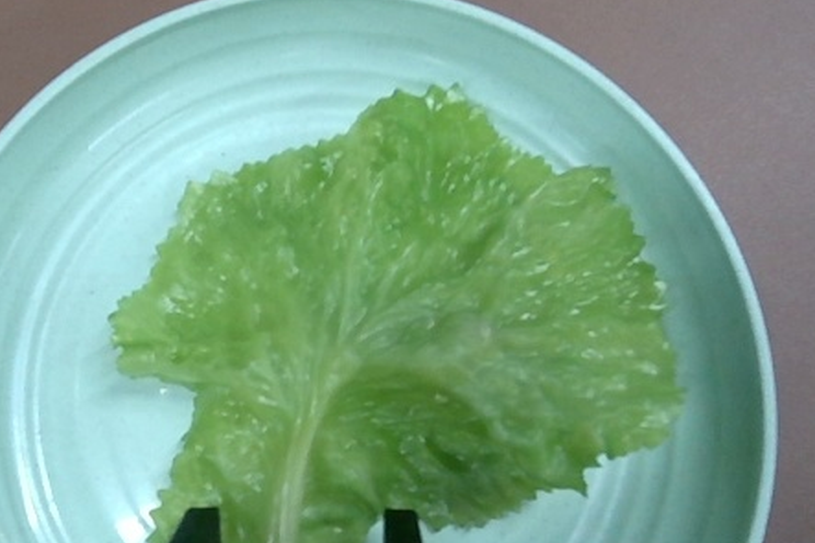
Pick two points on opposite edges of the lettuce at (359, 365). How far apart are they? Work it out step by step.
Real span ~ 13.8 cm
Edges: (156, 528), (606, 169)
Span in pixels = sqrt((606 - 156)**2 + (528 - 169)**2) = 576 px
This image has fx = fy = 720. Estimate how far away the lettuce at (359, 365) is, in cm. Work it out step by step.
Depth = focal length * real span / span in pixels = 720 * 13.8 / 576 = 17.2 cm
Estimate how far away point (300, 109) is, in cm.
19.4
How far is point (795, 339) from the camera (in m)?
0.196
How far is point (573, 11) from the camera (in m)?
0.218
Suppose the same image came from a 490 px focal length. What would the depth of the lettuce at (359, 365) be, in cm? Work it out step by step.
Depth = focal length * real span / span in pixels = 490 * 13.8 / 576 = 11.7 cm
